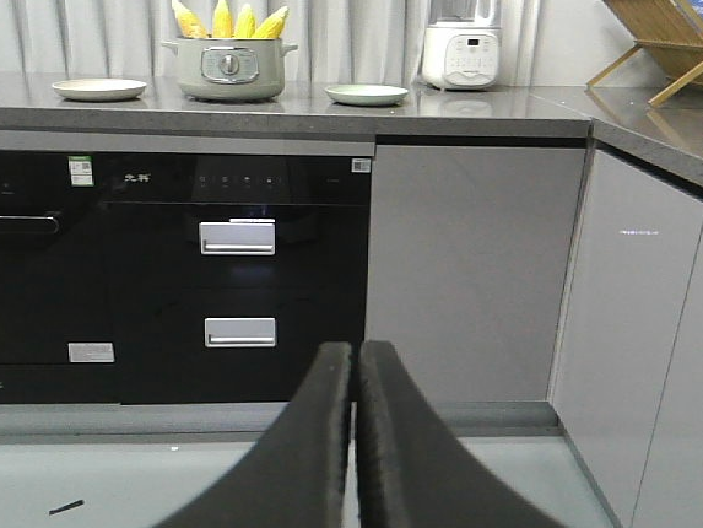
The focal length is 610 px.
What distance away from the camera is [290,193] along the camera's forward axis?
1.31 metres

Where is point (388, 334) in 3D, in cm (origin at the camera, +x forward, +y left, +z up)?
(146.0, -8.8, -16.9)

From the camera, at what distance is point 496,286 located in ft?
4.65

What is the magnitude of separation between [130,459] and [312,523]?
62.09 inches

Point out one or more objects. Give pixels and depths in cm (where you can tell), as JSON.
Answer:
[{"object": "white blender", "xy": [459, 27], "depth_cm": 159.3}, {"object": "grey counter", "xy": [506, 106]}]

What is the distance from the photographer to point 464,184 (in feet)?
4.31

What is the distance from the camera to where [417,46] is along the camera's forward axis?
70.46 inches

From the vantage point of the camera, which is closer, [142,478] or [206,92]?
[206,92]

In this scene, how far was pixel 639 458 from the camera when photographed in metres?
1.10

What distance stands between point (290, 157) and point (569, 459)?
38.52 inches

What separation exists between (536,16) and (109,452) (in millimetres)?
1643

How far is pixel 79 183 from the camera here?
1.28 meters

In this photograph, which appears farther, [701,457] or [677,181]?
[677,181]

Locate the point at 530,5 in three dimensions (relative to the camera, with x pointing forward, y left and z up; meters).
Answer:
(1.741, -0.521, 0.752)

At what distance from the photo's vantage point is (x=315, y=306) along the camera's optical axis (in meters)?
1.43

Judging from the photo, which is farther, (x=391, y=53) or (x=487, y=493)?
(x=391, y=53)

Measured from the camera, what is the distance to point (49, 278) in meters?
1.37

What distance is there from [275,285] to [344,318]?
0.18 m
